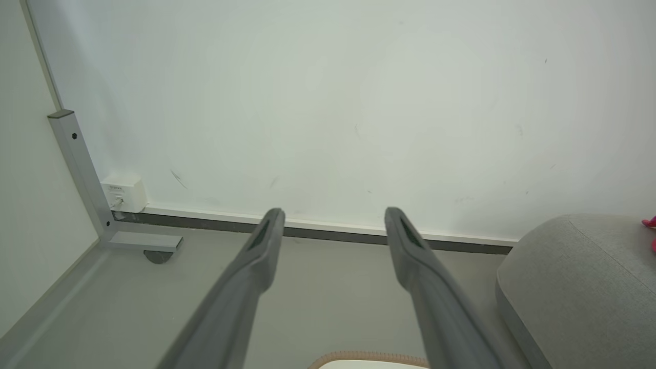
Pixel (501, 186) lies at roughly 72cm from the camera.
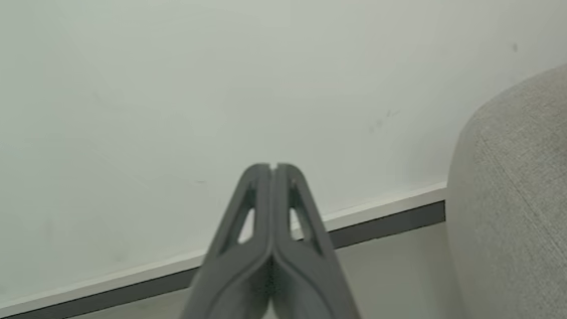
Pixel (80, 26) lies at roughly 62cm from the camera.
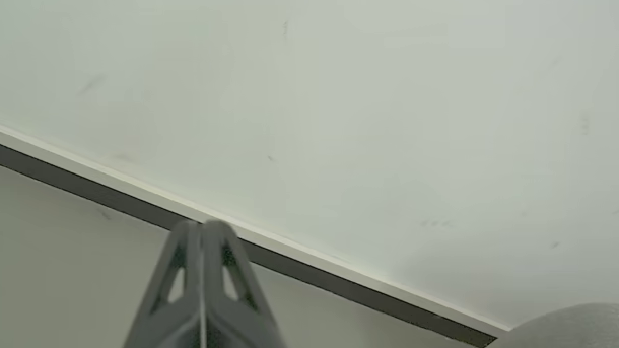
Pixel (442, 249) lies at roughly 85cm from the camera.
